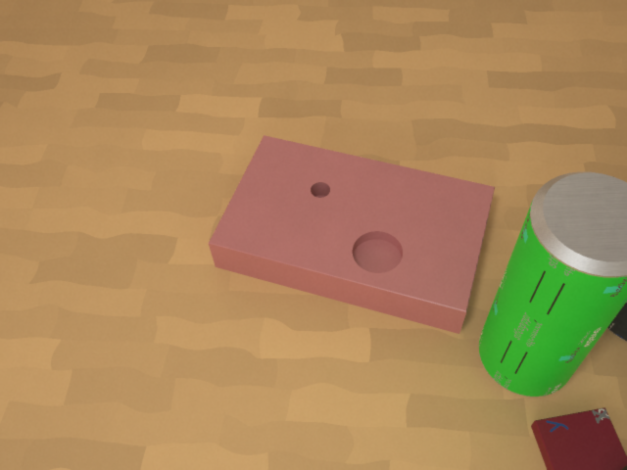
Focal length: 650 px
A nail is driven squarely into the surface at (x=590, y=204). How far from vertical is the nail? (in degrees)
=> 0
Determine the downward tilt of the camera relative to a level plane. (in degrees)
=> 55
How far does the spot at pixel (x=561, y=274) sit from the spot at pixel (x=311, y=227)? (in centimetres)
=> 17.0
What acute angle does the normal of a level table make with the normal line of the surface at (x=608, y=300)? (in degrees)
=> 90
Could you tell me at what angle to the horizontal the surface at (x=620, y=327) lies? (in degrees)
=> 90
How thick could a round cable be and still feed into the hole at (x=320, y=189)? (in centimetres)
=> 1.3
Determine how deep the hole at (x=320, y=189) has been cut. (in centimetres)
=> 1.3
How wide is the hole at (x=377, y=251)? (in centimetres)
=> 3.0
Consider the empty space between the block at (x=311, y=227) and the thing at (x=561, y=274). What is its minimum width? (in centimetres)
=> 1.1
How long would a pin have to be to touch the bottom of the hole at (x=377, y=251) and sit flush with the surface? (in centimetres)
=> 0.9
